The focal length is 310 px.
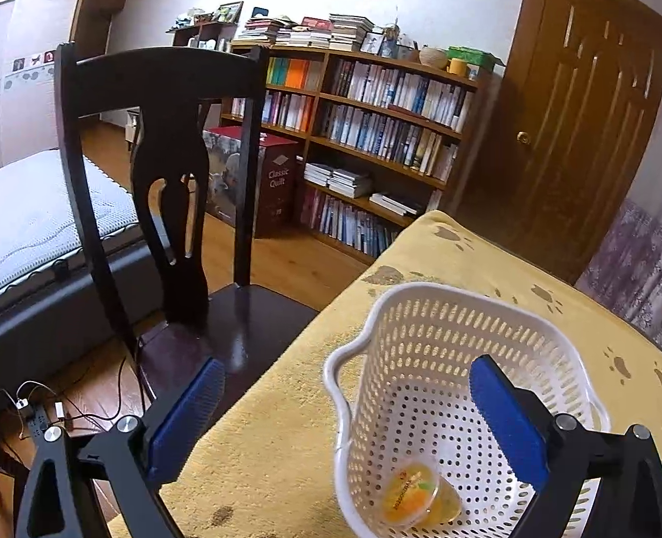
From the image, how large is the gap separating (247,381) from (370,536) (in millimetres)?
475

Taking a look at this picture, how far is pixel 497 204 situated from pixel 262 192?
4.145 feet

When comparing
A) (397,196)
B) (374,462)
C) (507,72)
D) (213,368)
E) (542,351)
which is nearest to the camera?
(213,368)

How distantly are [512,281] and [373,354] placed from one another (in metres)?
0.303

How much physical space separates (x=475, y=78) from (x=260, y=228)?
1.379 metres

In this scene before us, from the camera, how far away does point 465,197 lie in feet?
4.969

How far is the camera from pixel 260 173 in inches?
60.00

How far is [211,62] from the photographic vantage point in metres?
0.418

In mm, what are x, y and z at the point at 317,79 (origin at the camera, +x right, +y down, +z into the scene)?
(-92, -1093, 1537)

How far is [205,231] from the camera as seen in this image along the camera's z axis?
5.610 ft

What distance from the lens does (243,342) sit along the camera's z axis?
0.587 m

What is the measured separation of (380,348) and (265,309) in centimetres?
52.0

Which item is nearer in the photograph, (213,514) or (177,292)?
(213,514)

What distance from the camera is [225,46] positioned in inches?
74.55

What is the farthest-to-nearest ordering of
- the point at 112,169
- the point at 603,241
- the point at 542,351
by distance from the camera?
the point at 112,169
the point at 603,241
the point at 542,351

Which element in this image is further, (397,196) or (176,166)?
(397,196)

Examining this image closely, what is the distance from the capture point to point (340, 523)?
0.126 metres

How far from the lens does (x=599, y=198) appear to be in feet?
3.549

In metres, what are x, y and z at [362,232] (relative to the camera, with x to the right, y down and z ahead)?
(0.179, -0.209, 1.722)

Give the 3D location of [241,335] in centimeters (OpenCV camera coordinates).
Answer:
(-18.3, 13.4, 59.9)

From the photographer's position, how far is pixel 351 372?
207 mm

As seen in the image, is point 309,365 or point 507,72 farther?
point 507,72

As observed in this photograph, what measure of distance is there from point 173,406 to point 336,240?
5.786 feet
